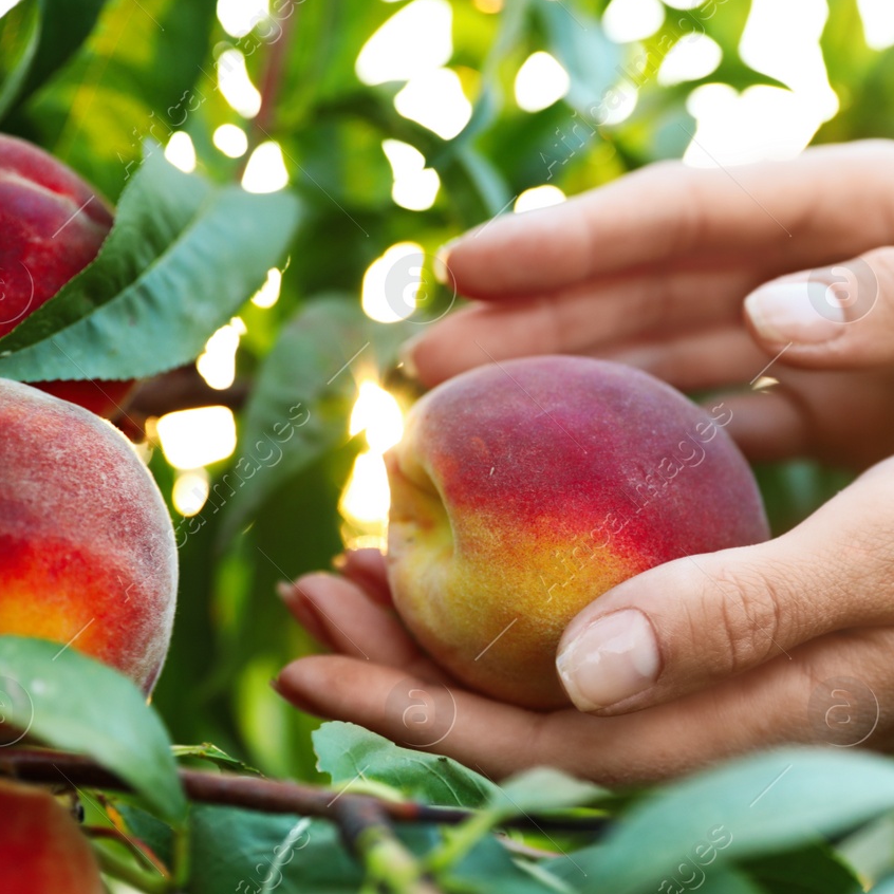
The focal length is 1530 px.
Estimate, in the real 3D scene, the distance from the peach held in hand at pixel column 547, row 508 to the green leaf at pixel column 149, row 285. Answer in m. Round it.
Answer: 0.08 m
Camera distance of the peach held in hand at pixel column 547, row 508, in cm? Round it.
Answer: 30 cm
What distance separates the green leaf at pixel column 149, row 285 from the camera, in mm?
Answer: 278 mm
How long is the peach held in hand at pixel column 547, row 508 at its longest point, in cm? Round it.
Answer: 7 cm
